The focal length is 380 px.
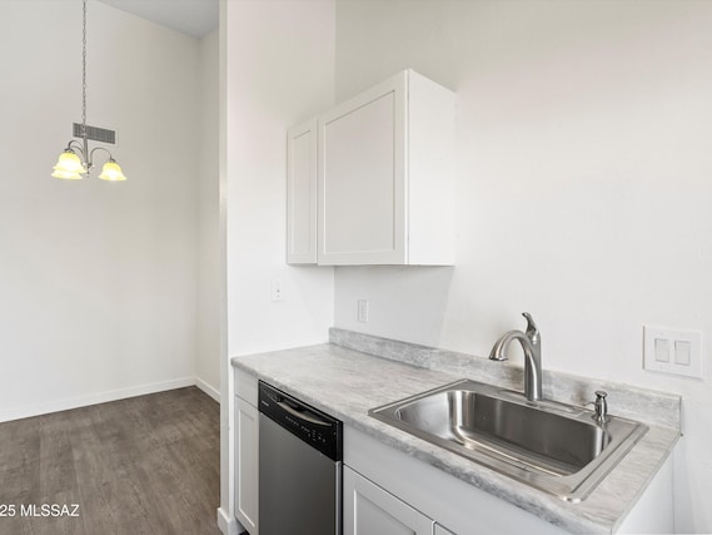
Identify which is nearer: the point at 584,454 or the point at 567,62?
the point at 584,454

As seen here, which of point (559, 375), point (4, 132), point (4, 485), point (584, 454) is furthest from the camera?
point (4, 132)

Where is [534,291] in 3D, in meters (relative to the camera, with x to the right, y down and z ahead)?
(0.65, 0.09, 1.38)

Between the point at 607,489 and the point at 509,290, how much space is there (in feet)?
2.54

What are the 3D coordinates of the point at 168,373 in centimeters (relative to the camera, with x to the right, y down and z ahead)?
(-189, 107, 397)

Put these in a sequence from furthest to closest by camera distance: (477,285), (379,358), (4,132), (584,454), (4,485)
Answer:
(4,132) → (4,485) → (379,358) → (477,285) → (584,454)

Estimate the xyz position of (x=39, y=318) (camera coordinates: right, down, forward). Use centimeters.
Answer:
(-265, 43, 333)

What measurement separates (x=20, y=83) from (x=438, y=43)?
345 centimetres

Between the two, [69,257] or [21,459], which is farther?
[69,257]

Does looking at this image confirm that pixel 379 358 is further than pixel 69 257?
No

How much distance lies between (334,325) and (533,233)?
1292 millimetres

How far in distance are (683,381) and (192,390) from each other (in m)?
3.99

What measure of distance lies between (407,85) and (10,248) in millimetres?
3471

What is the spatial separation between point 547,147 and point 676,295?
2.04 ft

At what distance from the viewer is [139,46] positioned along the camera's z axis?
375cm

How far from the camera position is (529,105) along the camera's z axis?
1395mm

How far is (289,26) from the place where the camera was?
2.12 metres

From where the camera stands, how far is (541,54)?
4.49 feet

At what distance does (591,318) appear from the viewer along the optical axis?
124 centimetres

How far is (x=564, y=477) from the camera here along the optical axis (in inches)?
32.4

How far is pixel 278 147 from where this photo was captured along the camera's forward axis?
2072 millimetres

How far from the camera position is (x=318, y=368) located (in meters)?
1.72

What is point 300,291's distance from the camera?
7.09 feet
